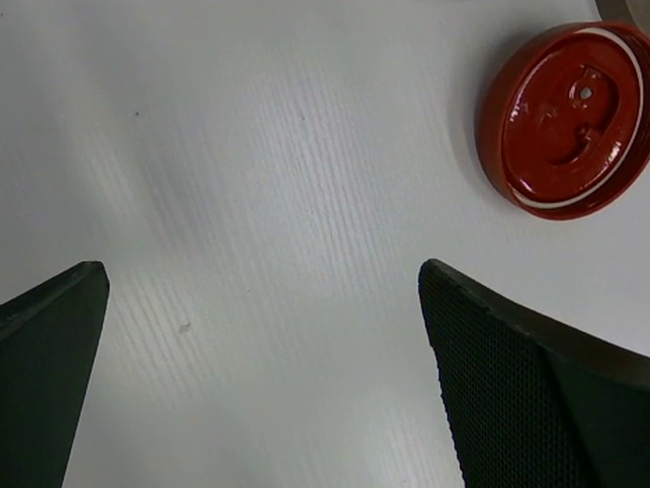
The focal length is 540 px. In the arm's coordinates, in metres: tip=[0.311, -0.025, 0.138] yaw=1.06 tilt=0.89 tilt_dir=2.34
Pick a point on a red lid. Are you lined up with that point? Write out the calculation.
Red lid: at (572, 117)
Where the gripper would land if lowered vertically: (176, 236)
Error right in the picture ≈ 0.239 m
Error up in the picture ≈ 0.065 m
Picture right, in the arm's axes = (cos(yaw), sin(yaw)) = (cos(1.06), sin(1.06)) = (0.489, 0.872)
Picture up, in the arm's axes = (-sin(yaw), cos(yaw)) = (-0.872, 0.489)
Move = error right × picture right + error up × picture up = 0.239 × (0.489, 0.872) + 0.065 × (-0.872, 0.489) = (0.060, 0.240) m
Target = tip + move = (0.311, -0.025) + (0.060, 0.240) = (0.371, 0.215) m
Distance to move = √(0.060² + 0.240²) = 0.247 m
Lined up (within 0.02 m)? 0.247 ≥ 0.02, so no
